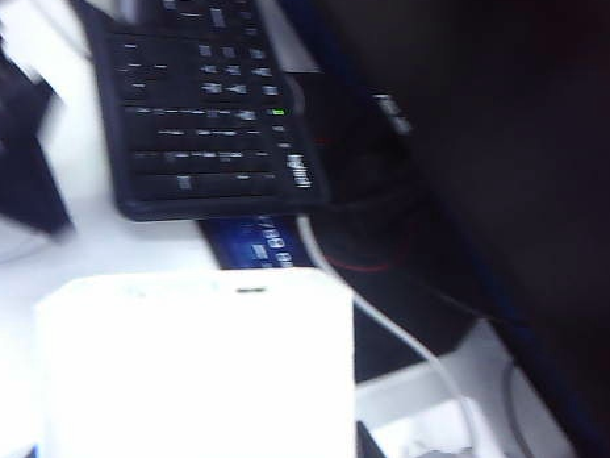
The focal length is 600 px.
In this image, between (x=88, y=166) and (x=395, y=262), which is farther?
(x=395, y=262)

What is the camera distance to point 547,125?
0.280 m

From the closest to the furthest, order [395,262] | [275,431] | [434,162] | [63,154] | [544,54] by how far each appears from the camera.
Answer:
[275,431] < [544,54] < [434,162] < [63,154] < [395,262]

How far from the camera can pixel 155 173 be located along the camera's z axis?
1.245 ft

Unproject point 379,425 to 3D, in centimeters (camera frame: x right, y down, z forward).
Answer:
(4.9, 13.1, 41.2)

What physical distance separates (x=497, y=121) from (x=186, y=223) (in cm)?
22.0

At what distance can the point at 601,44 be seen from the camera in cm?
25.0

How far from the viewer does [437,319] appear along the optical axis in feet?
1.561

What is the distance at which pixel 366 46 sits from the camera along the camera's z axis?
1.163ft

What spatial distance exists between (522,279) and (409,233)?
0.188 metres

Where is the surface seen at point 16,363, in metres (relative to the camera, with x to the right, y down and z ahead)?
(-0.157, 0.074, 0.323)

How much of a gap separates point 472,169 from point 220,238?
0.179m

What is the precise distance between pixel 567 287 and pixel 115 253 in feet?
0.859

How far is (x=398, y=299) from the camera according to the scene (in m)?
0.467

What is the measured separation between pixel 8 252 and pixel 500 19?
0.298 metres

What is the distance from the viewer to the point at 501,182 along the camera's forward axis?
30.8 centimetres

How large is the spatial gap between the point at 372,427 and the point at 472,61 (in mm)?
244

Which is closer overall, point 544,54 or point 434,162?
point 544,54

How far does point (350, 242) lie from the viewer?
465 mm

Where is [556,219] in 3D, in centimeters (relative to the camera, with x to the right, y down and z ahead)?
(11.8, -0.5, 29.0)

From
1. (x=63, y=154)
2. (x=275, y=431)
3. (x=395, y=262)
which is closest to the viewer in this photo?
(x=275, y=431)

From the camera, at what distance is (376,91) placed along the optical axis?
1.180 ft
